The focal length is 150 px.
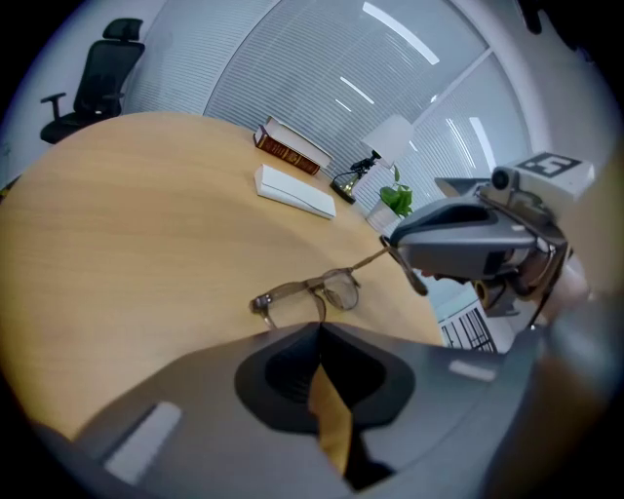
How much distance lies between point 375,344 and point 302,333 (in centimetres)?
4.6

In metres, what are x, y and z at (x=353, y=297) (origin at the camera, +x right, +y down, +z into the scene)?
(0.052, 0.065, 0.186)

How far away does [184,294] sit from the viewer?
75 mm

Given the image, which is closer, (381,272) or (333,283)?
(333,283)

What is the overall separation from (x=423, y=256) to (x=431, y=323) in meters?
0.42

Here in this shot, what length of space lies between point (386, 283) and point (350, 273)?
12.0 cm

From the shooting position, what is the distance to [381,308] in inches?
8.30

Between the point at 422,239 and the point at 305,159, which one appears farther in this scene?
the point at 305,159

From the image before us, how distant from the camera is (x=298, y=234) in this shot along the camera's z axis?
0.20m

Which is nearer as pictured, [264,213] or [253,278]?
[253,278]

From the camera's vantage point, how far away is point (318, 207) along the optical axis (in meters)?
0.27

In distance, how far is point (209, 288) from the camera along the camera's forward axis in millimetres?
88

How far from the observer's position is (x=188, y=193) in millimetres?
123

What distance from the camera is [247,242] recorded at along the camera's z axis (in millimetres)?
137

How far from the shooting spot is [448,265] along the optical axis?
0.08 meters

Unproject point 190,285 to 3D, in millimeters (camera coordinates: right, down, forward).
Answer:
(-84, 25, 81)

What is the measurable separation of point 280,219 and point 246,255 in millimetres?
85
